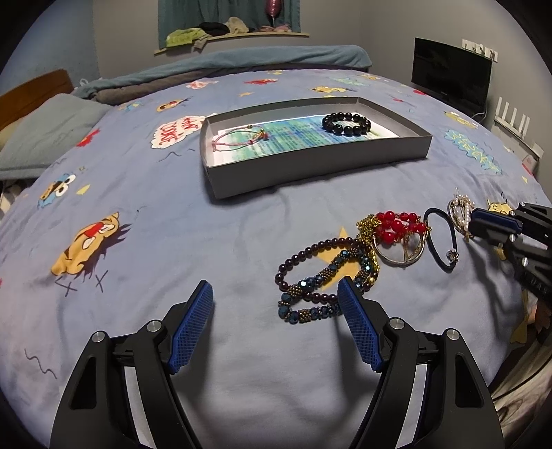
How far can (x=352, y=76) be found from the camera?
764 mm

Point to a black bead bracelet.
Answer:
(347,123)

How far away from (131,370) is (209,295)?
3.30 inches

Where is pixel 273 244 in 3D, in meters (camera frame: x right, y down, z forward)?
(-0.002, 0.012, 0.159)

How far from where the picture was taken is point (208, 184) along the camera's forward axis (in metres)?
0.221

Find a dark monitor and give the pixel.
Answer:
(452,76)

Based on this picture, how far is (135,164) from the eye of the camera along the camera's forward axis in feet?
0.902

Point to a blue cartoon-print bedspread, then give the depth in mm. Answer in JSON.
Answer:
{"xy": [155, 225], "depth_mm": 180}

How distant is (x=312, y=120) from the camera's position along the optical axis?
0.333 m

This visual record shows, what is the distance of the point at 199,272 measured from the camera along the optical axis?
142 mm

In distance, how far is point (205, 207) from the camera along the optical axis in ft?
0.640

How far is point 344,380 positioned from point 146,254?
0.563ft

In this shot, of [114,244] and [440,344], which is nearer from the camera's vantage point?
[440,344]

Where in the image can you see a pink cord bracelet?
(238,136)

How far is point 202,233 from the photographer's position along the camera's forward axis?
6.69 inches

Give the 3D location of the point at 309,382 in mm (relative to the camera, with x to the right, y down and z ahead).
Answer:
(19, 89, 98)

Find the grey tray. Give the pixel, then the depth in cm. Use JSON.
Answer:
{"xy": [311, 173], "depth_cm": 20.7}

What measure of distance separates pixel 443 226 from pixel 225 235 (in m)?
0.199

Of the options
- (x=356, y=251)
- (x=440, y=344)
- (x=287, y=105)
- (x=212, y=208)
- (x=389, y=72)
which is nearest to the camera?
(x=440, y=344)

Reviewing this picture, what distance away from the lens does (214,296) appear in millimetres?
131

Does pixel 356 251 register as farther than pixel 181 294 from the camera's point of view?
Yes

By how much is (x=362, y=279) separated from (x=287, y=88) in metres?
0.609
